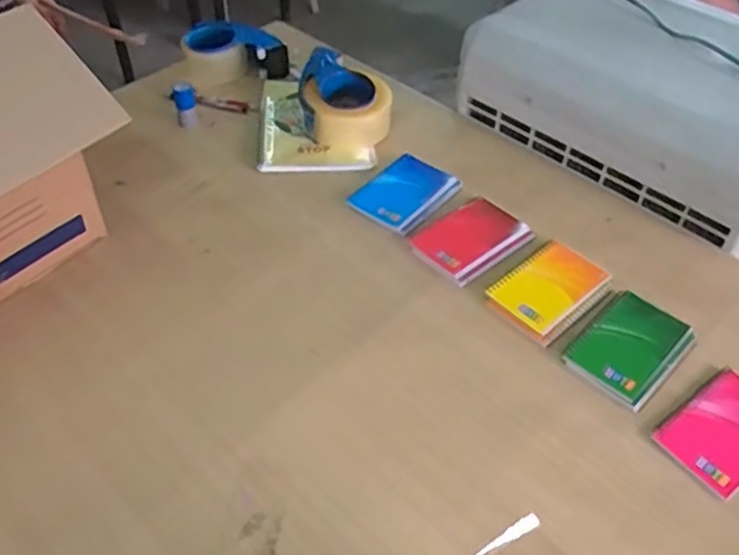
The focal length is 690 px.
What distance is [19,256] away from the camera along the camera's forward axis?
2.562 feet

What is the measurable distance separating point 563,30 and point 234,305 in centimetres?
62.9

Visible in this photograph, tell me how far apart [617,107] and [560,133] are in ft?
0.282

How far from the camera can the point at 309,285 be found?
32.05 inches

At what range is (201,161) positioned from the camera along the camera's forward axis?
3.255 feet

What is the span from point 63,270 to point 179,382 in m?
0.260

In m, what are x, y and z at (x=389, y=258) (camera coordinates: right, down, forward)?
(0.024, -0.023, 0.840)

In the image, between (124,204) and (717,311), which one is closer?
(717,311)

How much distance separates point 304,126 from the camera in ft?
3.320

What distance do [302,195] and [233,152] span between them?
0.146 m

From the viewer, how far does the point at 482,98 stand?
1.049m

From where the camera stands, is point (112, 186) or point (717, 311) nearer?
point (717, 311)

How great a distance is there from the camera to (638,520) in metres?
0.616

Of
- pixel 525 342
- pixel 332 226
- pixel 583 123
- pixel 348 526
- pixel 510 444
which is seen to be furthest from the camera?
pixel 583 123

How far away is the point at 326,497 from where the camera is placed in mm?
622

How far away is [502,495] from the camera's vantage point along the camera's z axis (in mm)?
620

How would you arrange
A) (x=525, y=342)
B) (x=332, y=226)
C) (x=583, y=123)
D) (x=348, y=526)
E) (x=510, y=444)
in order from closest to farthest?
(x=348, y=526)
(x=510, y=444)
(x=525, y=342)
(x=332, y=226)
(x=583, y=123)

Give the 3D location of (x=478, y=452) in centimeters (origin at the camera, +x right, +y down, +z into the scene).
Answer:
(10.3, 16.6, 65.7)

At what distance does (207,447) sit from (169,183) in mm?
440

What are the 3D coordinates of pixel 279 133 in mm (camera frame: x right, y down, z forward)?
(-133, -213, 1025)

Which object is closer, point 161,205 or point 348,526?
point 348,526

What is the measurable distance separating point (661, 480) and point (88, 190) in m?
0.689

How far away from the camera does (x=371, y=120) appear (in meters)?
1.016
